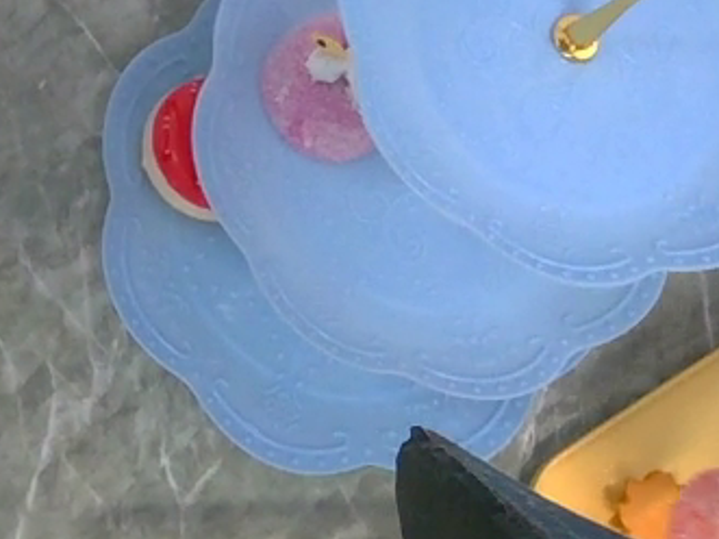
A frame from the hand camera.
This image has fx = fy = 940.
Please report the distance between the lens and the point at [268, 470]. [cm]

Approx. 44.8 centimetres.

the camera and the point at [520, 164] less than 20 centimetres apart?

No.

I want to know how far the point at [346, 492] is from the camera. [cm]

Approx. 45.9 centimetres.

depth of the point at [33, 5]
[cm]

Approx. 45.6 centimetres.

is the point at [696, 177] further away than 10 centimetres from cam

Yes.

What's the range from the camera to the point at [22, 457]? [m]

Approx. 0.410 metres.

